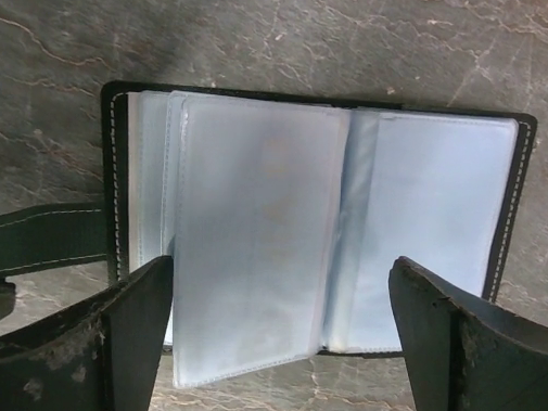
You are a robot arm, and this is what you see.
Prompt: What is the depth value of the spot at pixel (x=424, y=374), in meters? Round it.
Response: approximately 0.11 meters

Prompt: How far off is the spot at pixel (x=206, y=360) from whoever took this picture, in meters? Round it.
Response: approximately 0.15 meters

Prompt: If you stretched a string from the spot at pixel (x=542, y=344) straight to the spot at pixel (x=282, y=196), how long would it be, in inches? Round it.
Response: approximately 4 inches

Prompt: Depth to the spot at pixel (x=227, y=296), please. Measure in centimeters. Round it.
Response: approximately 15 centimeters

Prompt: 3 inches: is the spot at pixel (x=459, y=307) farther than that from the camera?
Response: yes

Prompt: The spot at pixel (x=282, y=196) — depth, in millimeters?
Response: approximately 147 millimeters

